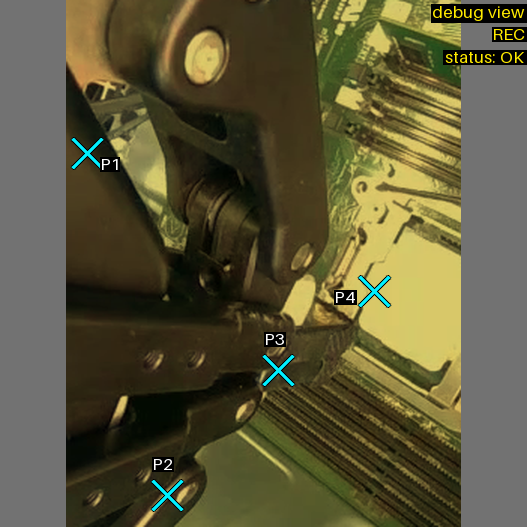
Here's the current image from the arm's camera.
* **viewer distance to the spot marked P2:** 4in
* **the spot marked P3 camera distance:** 5in
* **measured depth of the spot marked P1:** 3in
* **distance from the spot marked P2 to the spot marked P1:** 3in
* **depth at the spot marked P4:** 9in
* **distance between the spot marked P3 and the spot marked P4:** 4in
